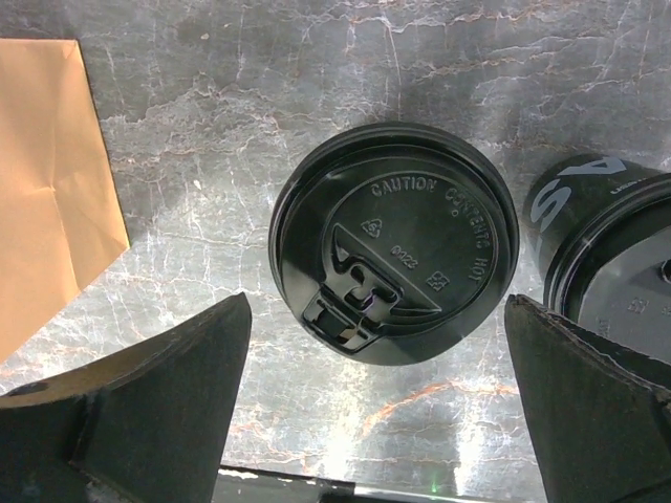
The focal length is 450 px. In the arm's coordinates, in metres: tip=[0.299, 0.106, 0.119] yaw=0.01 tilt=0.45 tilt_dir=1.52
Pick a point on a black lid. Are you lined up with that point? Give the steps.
Black lid: pixel (394, 240)
Spot straight below the gripper: (376, 288)
Error right in the picture ≈ 0.006 m
Error up in the picture ≈ 0.018 m
Picture right, in the arm's axes = (cos(yaw), sin(yaw)) = (cos(0.01), sin(0.01)) = (1.000, 0.010)
Picture up, in the arm's axes = (-sin(yaw), cos(yaw)) = (-0.010, 1.000)
Move = error right × picture right + error up × picture up = 0.006 × (1.000, 0.010) + 0.018 × (-0.010, 1.000) = (0.006, 0.018) m
New position = tip + move = (0.299, 0.106) + (0.006, 0.018) = (0.305, 0.124) m
Length of the move = √(0.006² + 0.018²) = 0.019 m
Lined up (within 0.02 m)? 0.019 < 0.02, so yes
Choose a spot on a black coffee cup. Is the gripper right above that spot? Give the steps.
Black coffee cup: pixel (669, 254)
Spot straight below the gripper: (376, 288)
Error right in the picture ≈ 0.100 m
Error up in the picture ≈ 0.013 m
Picture right, in the arm's axes = (cos(yaw), sin(yaw)) = (cos(0.01), sin(0.01)) = (1.000, 0.010)
Picture up, in the arm's axes = (-sin(yaw), cos(yaw)) = (-0.010, 1.000)
Move = error right × picture right + error up × picture up = 0.100 × (1.000, 0.010) + 0.013 × (-0.010, 1.000) = (0.100, 0.014) m
New position = tip + move = (0.299, 0.106) + (0.100, 0.014) = (0.399, 0.120) m
Length of the move = √(0.100² + 0.014²) = 0.101 m
Lined up (within 0.02 m)? 0.101 ≥ 0.02, so no
